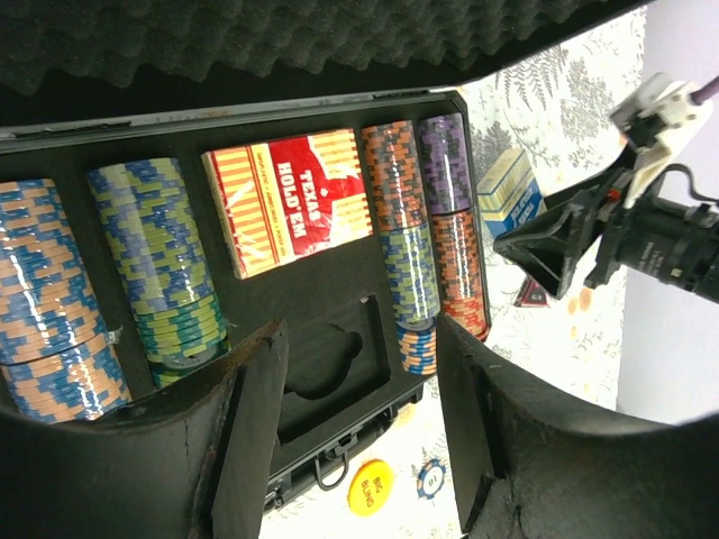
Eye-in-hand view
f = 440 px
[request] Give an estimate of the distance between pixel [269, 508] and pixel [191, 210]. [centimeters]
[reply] 21 centimetres
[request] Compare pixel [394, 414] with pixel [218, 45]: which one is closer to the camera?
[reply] pixel [218, 45]
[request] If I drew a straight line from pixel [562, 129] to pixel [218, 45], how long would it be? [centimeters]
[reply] 47 centimetres
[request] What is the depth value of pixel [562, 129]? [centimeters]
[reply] 53 centimetres
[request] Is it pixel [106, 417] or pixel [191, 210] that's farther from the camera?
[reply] pixel [191, 210]
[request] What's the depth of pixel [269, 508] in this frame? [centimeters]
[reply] 30 centimetres
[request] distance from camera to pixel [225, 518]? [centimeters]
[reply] 8 centimetres
